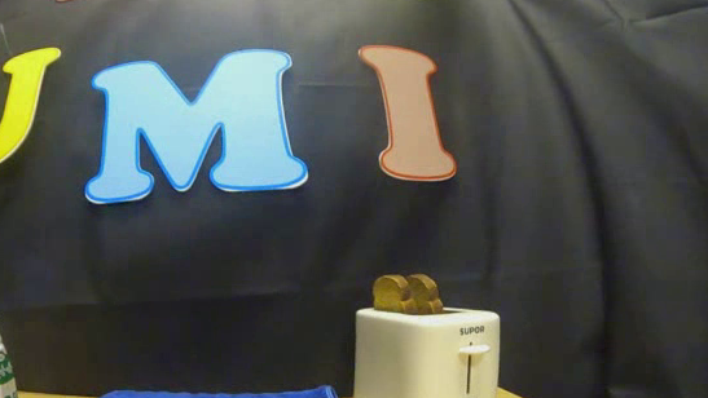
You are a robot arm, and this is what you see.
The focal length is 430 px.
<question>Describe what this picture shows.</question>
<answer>A white appliance with two brown slices sticking out of its top stands in front of a dark backdrop decorated with colourful cutouts, with something blue lying nearby.</answer>
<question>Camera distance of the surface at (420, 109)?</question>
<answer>roughly 77cm</answer>
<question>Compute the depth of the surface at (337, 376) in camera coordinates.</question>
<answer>roughly 59cm</answer>
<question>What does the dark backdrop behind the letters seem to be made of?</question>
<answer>Black fabric</answer>
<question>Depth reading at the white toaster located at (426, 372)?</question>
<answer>roughly 38cm</answer>
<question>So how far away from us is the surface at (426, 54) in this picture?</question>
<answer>roughly 83cm</answer>
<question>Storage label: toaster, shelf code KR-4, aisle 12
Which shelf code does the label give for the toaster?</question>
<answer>The label gives the shelf code KR-4.</answer>
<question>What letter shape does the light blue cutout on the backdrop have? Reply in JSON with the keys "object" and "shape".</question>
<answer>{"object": "light blue cutout", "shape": "letter M"}</answer>
